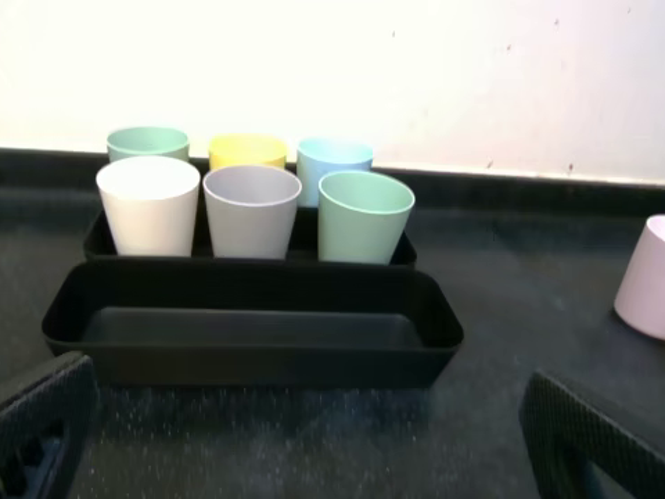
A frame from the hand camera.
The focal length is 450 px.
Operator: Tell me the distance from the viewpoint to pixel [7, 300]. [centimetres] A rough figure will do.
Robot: 31
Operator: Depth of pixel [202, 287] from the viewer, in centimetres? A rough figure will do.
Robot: 32
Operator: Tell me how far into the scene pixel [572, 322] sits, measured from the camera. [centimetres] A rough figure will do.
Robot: 39
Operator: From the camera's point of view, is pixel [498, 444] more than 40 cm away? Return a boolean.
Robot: False
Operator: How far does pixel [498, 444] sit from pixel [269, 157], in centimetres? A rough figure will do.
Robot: 28
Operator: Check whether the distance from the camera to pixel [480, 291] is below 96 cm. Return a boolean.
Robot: True
